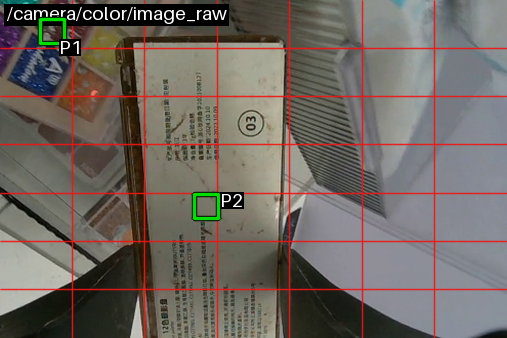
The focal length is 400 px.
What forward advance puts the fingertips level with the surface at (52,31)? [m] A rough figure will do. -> About 0.05m.
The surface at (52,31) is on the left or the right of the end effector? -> My answer: left.
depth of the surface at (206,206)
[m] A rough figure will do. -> About 0.13m.
